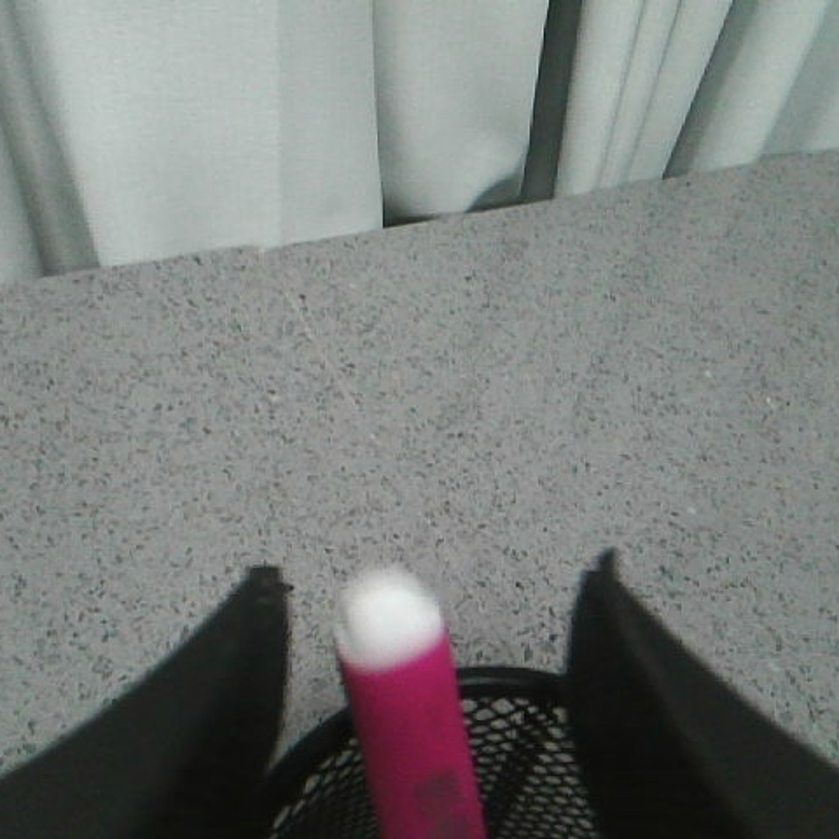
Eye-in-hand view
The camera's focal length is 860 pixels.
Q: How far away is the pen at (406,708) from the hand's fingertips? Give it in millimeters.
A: My estimate: 10 mm.
